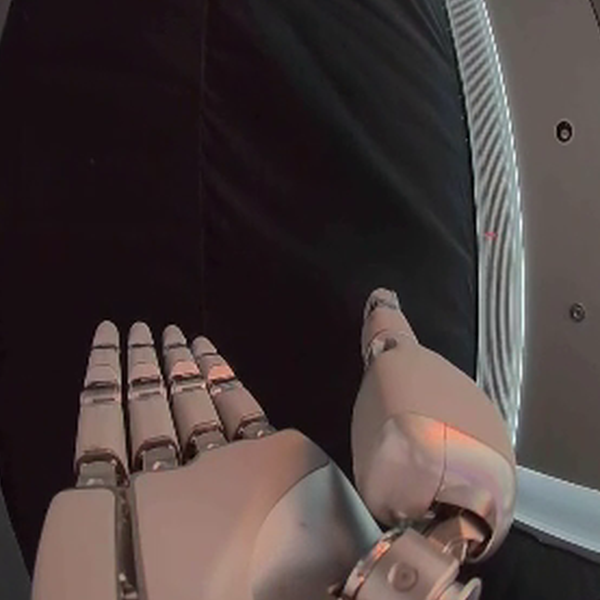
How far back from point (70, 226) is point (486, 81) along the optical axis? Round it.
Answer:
About 71 centimeters
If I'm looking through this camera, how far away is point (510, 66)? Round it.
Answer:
About 102 centimeters
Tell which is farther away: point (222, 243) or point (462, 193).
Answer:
Point (462, 193)
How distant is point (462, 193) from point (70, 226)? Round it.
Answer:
About 135 centimeters
